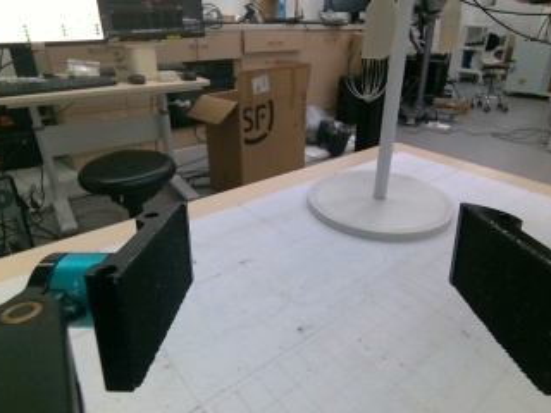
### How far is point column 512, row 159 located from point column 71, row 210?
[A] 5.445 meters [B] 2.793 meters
B

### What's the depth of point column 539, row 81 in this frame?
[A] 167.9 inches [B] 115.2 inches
A

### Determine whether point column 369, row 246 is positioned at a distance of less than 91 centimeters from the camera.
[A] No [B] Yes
B

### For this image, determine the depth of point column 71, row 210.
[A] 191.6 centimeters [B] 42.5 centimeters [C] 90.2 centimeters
A

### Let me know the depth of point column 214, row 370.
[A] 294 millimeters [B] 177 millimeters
A

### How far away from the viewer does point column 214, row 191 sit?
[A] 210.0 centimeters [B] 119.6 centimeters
A

